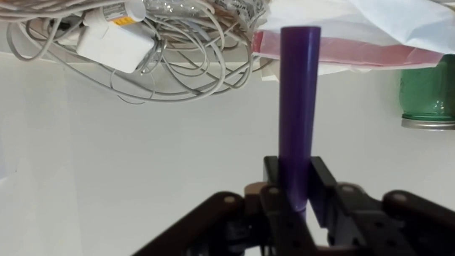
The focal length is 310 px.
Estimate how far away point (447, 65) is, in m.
0.47
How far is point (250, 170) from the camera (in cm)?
56.5
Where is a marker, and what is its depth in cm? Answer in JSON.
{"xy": [300, 100], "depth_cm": 13.9}
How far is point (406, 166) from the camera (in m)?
0.56
